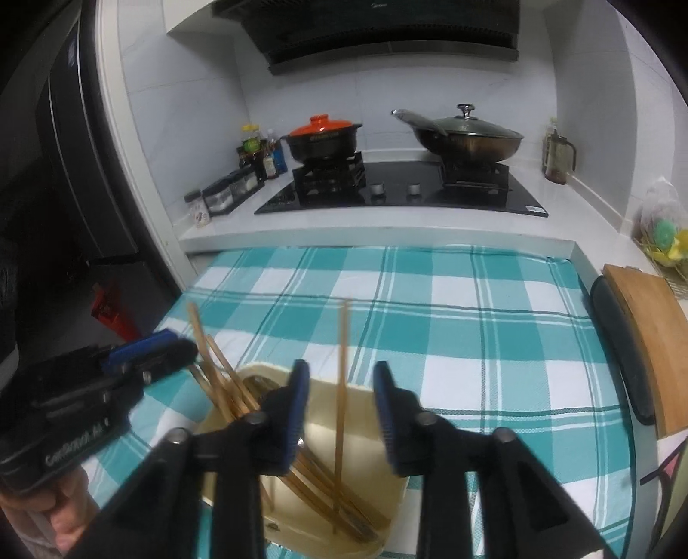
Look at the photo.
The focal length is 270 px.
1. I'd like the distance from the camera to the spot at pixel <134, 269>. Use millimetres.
781 mm.
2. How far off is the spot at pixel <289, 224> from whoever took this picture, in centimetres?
58.4 cm.
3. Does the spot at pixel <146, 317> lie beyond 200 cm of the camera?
No.
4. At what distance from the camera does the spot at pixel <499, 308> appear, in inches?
14.2 in.
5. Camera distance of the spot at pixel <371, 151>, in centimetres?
90.7 cm.
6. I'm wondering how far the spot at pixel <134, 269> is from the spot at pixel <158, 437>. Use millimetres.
781 mm.
